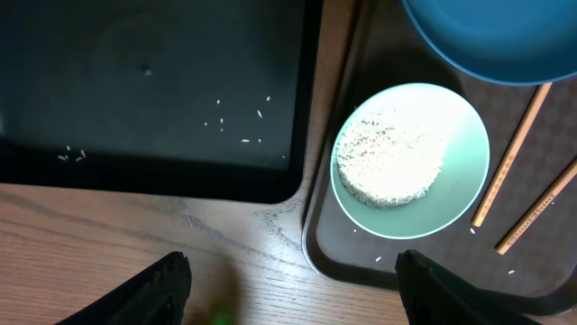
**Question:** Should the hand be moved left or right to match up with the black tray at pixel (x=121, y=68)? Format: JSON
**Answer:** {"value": "left"}

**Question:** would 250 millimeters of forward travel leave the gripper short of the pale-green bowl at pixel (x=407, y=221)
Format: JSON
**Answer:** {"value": false}

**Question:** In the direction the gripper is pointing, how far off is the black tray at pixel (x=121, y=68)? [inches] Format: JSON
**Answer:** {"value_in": 6.9}

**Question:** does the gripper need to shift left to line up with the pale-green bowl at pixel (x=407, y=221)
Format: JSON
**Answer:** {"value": false}

